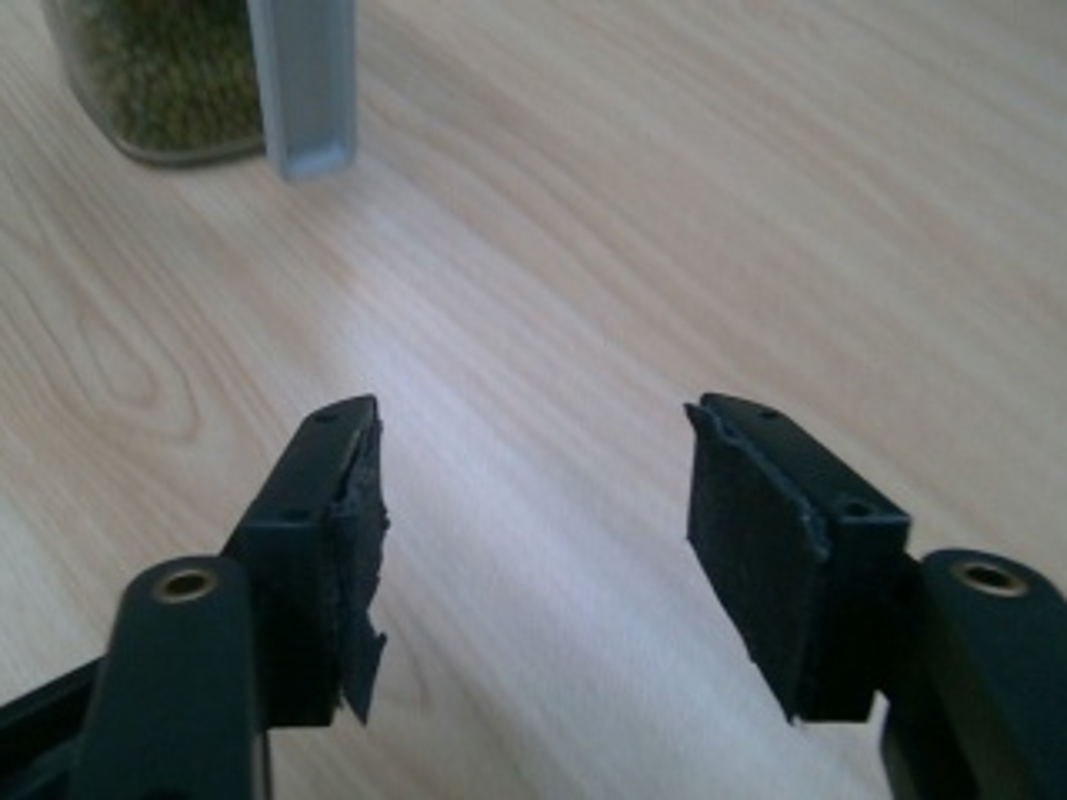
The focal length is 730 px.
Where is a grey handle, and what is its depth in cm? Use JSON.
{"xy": [308, 85], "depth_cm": 16.2}
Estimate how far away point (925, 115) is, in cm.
29.2
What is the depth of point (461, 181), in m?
0.221
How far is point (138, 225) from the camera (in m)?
0.191
